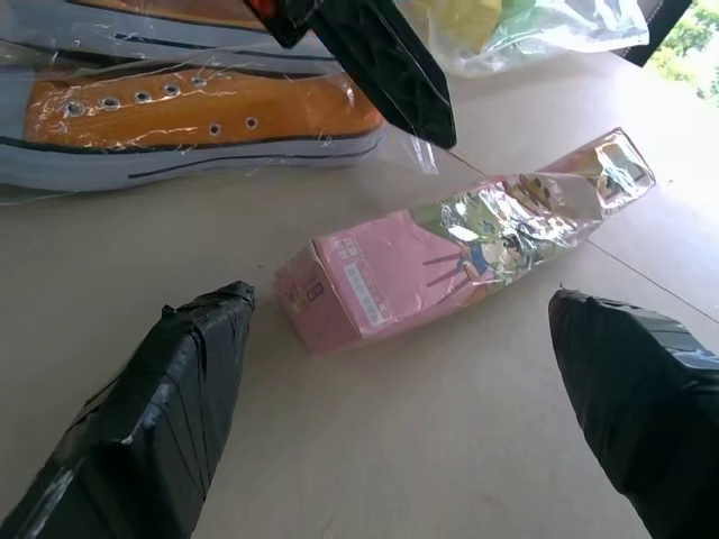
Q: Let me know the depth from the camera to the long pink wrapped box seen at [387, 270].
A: Around 7 inches.
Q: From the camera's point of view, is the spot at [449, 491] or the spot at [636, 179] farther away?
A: The spot at [636, 179] is further.
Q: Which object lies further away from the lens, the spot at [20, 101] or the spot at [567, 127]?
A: The spot at [567, 127] is farther.
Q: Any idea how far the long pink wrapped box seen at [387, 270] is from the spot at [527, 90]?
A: approx 12 inches
